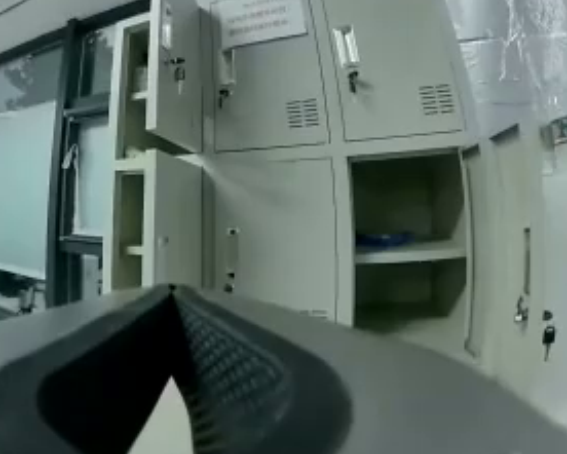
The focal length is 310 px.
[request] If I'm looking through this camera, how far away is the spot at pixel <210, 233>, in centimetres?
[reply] Roughly 71.4 centimetres
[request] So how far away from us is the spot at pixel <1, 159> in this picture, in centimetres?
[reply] Roughly 168.0 centimetres
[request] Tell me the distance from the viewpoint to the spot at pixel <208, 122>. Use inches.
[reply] Roughly 27.6 inches
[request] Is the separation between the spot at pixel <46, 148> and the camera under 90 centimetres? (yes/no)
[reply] No
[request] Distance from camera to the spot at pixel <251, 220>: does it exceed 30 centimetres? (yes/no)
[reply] Yes
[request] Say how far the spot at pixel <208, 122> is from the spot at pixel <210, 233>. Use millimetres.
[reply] Roughly 265 millimetres
